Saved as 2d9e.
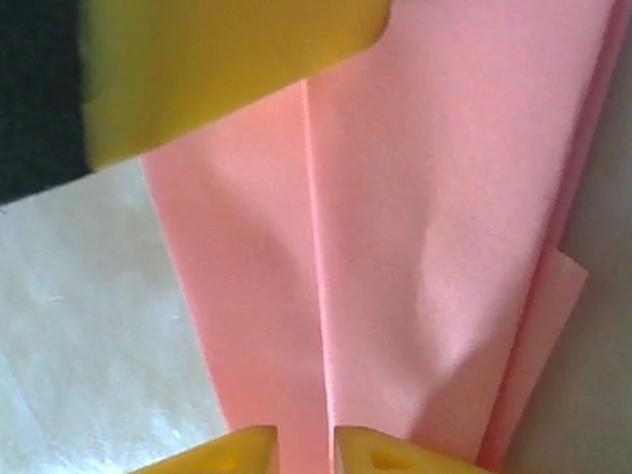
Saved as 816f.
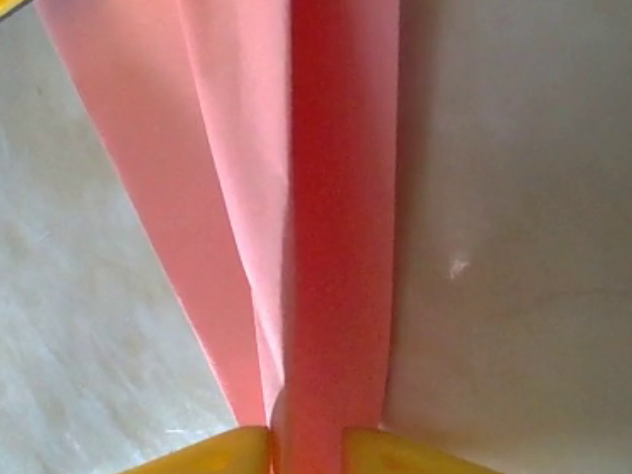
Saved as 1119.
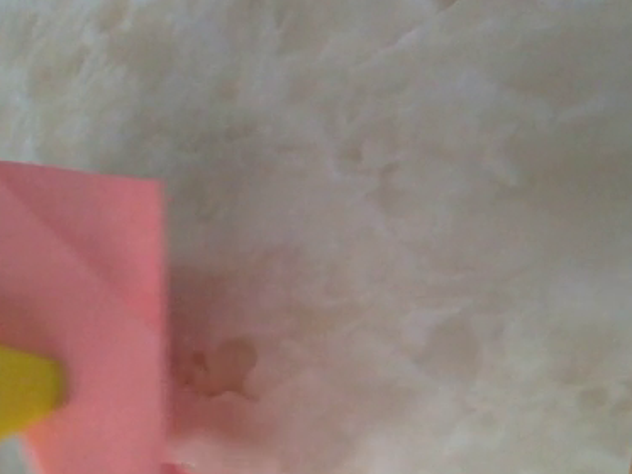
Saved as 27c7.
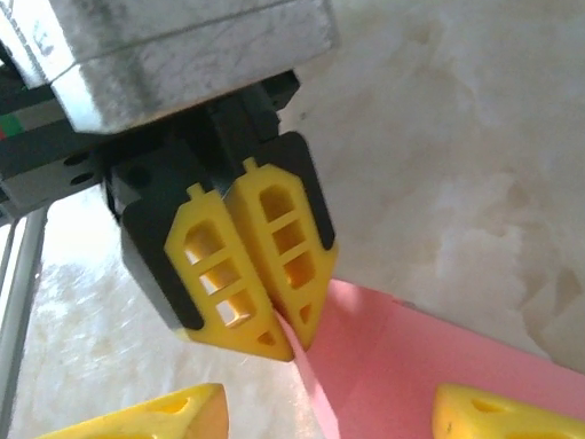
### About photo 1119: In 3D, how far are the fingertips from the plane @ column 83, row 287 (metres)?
It's 0.150 m.

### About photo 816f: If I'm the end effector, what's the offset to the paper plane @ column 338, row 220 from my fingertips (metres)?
0.004 m right, 0.033 m up and 0.008 m forward from the fingertips.

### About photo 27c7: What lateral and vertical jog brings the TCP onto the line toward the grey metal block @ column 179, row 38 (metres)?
0.021 m left and 0.070 m up, roughly.

